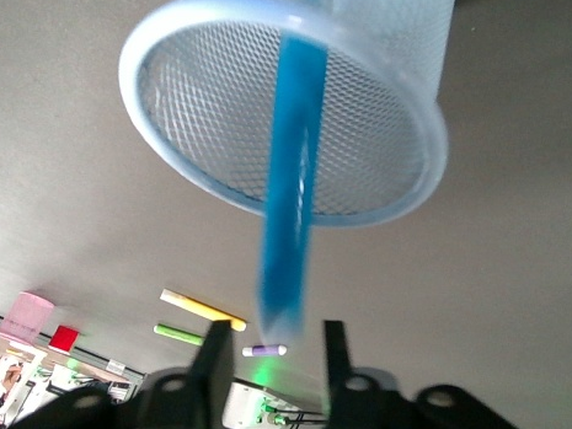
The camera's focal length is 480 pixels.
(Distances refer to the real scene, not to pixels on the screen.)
### Measure pixel (69, 9) to pixel (35, 259), straight line. Round it. Write numbers in words.
Sixty-two centimetres

### What is the Euclidean distance between pixel (90, 65) and pixel (249, 151)? Round it. Write numbers in words.
Seventeen centimetres

### Which is farther out, pixel (242, 220) or pixel (249, 151)?
Pixel (242, 220)

### What is the distance between the camera and pixel (90, 65)? Round it. Write numbers in words.
Twenty-nine centimetres

### Measure pixel (1, 235) to pixel (242, 220), straight line. Round it. Write numbers in words.
Forty-six centimetres

